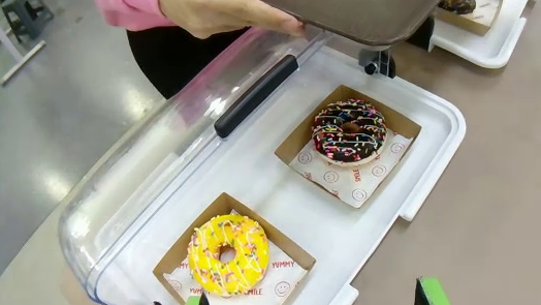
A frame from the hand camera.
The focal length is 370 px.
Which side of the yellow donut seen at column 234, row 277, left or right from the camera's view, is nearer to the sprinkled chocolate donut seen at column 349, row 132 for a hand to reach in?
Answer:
Right.
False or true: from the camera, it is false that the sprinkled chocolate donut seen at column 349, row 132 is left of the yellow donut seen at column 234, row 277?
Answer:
True.
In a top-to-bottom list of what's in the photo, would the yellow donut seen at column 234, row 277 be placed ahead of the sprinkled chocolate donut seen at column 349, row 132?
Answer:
No.
